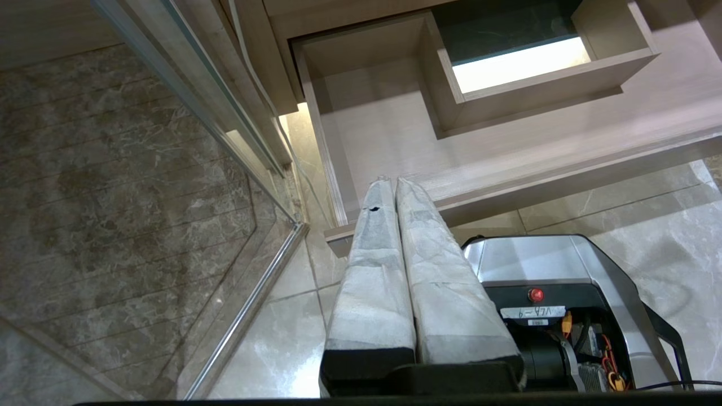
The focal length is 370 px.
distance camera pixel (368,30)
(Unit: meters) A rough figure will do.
Somewhere near 0.67 meters.

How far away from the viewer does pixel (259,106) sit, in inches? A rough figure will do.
It's roughly 26 inches from the lens.

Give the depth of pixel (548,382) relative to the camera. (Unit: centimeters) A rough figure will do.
Maybe 69 centimeters.

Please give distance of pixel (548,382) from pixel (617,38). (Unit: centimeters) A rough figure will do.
The distance is about 70 centimeters.

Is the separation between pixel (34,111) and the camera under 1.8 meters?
yes

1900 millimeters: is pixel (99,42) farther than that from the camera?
no

